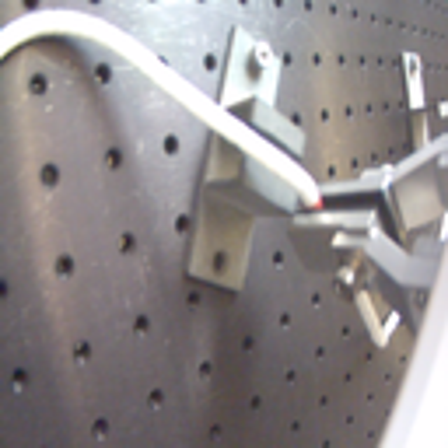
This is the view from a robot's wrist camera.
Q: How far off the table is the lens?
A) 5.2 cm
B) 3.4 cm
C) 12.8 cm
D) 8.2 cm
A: C
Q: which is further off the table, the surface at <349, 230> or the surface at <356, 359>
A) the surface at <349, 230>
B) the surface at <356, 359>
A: A
